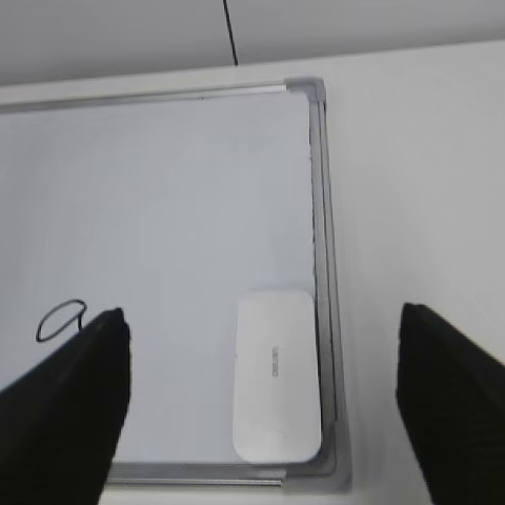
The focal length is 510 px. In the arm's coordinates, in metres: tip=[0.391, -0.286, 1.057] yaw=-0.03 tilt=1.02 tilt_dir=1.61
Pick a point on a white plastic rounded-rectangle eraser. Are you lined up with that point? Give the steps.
White plastic rounded-rectangle eraser: pixel (277, 389)
Going straight down, the gripper lands at: (295, 497)
Offset right in the picture ≈ -0.010 m
Offset up in the picture ≈ 0.067 m
Picture right, in the arm's axes = (cos(yaw), sin(yaw)) = (cos(-0.03), sin(-0.03)) = (1.000, -0.030)
Picture up, in the arm's axes = (-sin(yaw), cos(yaw)) = (0.030, 1.000)
Move = offset right × picture right + offset up × picture up = -0.010 × (1.000, -0.030) + 0.067 × (0.030, 1.000) = (-0.008, 0.067) m
New position = tip + move = (0.391, -0.286) + (-0.008, 0.067) = (0.383, -0.219) m
Length of the move = √((-0.008)² + 0.067²) = 0.067 m
Lined up (within 0.02 m)? 0.067 ≥ 0.02, so no
